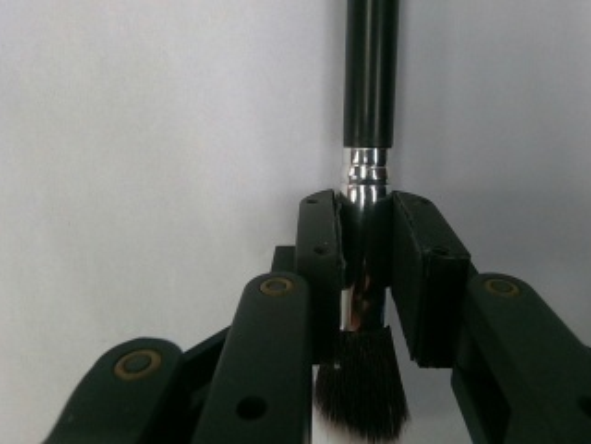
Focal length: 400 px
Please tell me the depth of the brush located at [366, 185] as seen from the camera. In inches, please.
3.4 in.
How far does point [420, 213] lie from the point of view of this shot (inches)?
3.3 in.
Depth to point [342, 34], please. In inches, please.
3.6 in.
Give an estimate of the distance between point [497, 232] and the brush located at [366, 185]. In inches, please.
1.7 in.
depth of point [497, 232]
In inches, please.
4.0 in.
